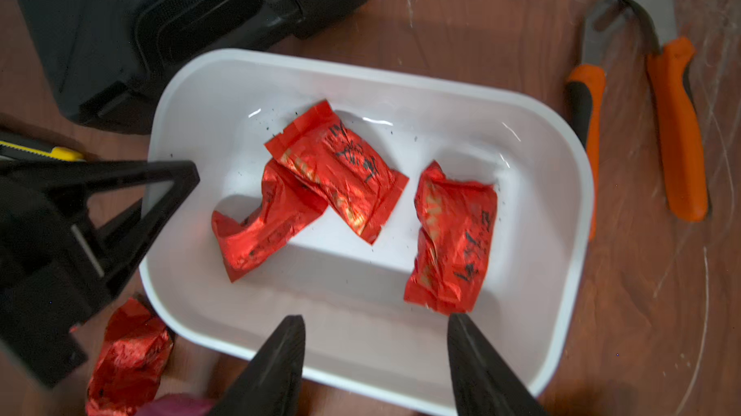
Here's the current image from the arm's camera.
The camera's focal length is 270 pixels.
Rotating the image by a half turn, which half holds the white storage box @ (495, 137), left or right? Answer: Left.
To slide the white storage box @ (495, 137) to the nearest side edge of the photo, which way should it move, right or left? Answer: Right.
